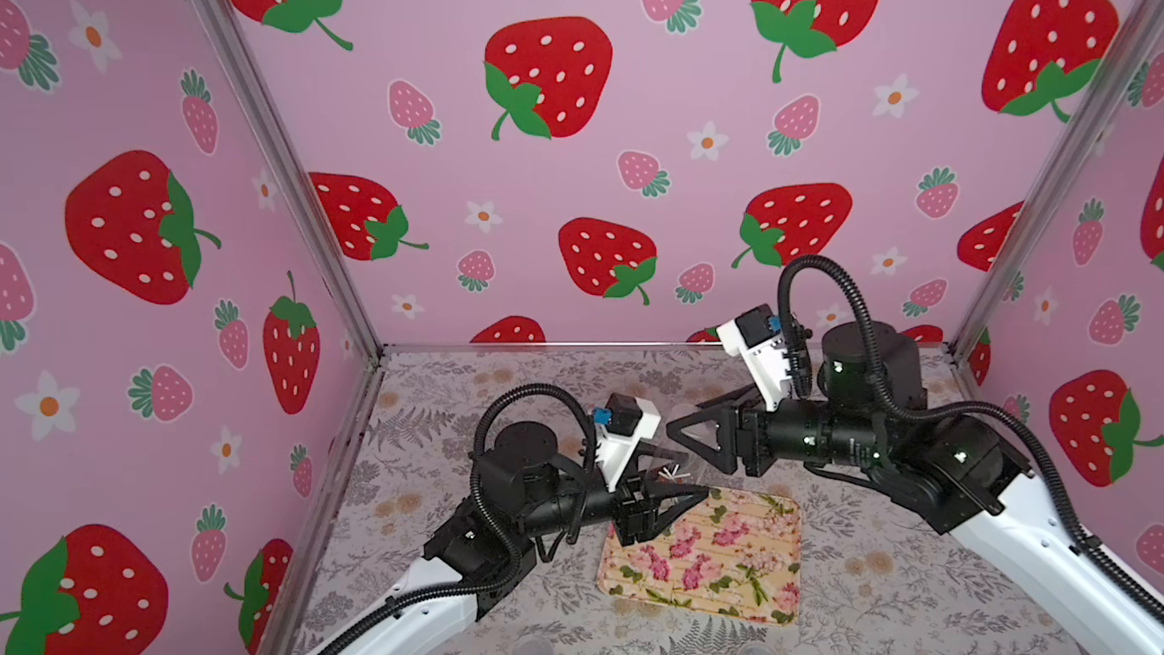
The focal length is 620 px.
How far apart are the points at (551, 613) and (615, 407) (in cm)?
44.7
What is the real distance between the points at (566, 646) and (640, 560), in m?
0.164
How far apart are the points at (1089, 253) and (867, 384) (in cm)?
73.0
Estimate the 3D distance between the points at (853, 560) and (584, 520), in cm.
53.0
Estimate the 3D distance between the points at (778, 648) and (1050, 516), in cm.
50.5
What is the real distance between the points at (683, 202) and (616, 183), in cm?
11.6
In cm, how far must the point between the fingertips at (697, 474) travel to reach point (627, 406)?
13.0
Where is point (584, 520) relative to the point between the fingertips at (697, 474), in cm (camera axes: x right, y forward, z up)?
-11.7, -5.1, -4.0
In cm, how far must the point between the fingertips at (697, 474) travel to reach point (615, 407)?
13.7
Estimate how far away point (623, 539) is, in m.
0.615
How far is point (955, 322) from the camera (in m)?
1.247
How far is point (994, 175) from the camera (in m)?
1.000
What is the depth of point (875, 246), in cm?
110.7
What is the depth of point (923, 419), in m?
0.506
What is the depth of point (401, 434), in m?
1.113
